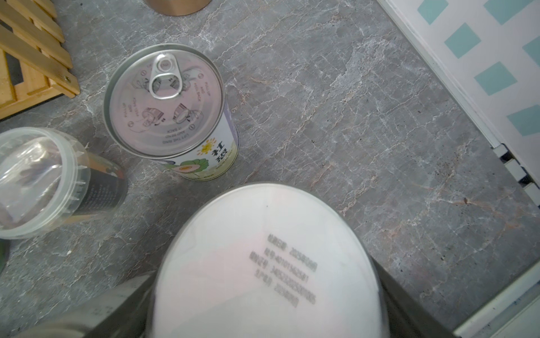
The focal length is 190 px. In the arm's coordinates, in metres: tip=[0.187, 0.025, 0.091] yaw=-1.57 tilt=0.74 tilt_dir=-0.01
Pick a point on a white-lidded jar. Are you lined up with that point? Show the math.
White-lidded jar: at (257, 252)
Where the gripper would land if it went straight down: (267, 271)
Gap right in the picture ≈ -0.004 m
Gap up in the picture ≈ 0.013 m
Picture right, in the arm's axes = (cos(yaw), sin(yaw)) = (cos(-1.57), sin(-1.57)) = (0.001, -1.000)
Picture up, in the arm's axes = (-sin(yaw), cos(yaw)) = (1.000, 0.001)
Move = gap right × picture right + gap up × picture up = -0.004 × (0.001, -1.000) + 0.013 × (1.000, 0.001) = (0.013, 0.004) m
New position = tip + move = (0.187, 0.025) + (0.013, 0.004) = (0.200, 0.029) m
Length of the move = √(0.013² + 0.004²) = 0.014 m
Lined up (within 0.02 m)? 0.014 < 0.02, so yes
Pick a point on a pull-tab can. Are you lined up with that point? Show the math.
Pull-tab can: at (163, 103)
Where the gripper would land if it went straight down: (267, 271)
Gap right in the picture ≈ -0.067 m
Gap up in the picture ≈ 0.091 m
Picture right, in the arm's axes = (cos(yaw), sin(yaw)) = (cos(-1.57), sin(-1.57)) = (0.001, -1.000)
Picture up, in the arm's axes = (-sin(yaw), cos(yaw)) = (1.000, 0.001)
Move = gap right × picture right + gap up × picture up = -0.067 × (0.001, -1.000) + 0.091 × (1.000, 0.001) = (0.091, 0.067) m
New position = tip + move = (0.187, 0.025) + (0.091, 0.067) = (0.278, 0.092) m
Length of the move = √(0.091² + 0.067²) = 0.113 m
Lined up (within 0.02 m)? 0.113 ≥ 0.02, so no
